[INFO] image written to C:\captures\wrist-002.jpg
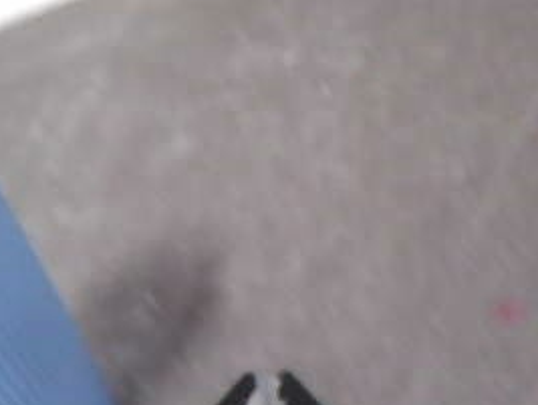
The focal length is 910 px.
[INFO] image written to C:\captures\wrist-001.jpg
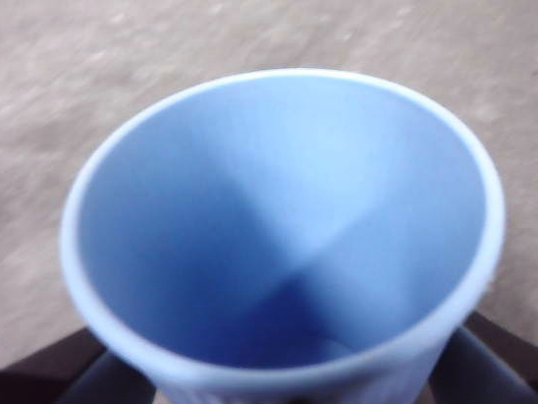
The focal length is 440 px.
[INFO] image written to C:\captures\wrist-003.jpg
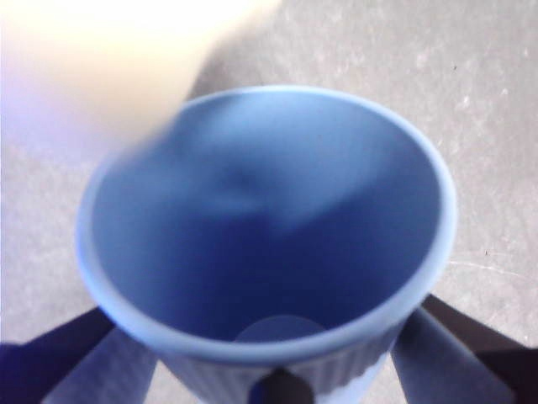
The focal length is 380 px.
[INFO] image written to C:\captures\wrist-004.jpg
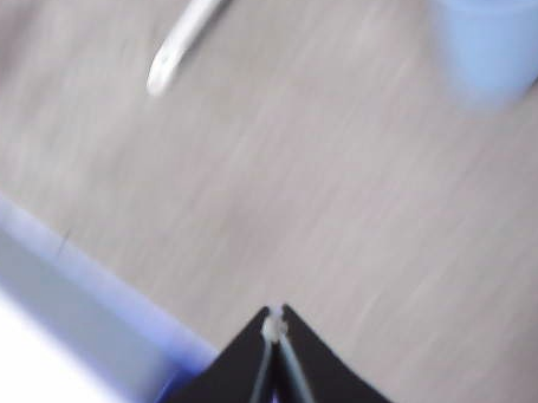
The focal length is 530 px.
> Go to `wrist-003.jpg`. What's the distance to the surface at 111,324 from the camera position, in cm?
8.8
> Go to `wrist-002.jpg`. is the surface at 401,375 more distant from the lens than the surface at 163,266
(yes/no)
no
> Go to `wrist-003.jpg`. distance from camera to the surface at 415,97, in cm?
36.4
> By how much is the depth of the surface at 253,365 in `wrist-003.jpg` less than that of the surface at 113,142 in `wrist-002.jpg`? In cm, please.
48.0
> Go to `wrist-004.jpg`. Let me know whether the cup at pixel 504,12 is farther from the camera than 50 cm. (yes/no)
no
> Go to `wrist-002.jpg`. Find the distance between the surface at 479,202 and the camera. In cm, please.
35.5
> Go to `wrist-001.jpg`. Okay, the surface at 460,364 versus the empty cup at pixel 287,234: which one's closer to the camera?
surface at 460,364
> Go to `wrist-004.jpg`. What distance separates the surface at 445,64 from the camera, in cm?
35.7
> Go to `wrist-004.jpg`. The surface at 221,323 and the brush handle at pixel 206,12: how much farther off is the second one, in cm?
9.5
